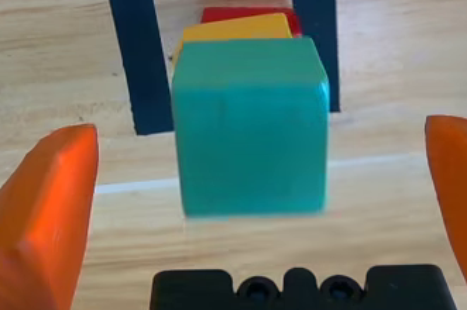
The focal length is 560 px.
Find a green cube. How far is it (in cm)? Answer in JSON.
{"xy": [249, 97], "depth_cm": 13.8}
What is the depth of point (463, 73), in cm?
26.3
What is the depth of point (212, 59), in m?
0.15
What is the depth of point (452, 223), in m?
0.12
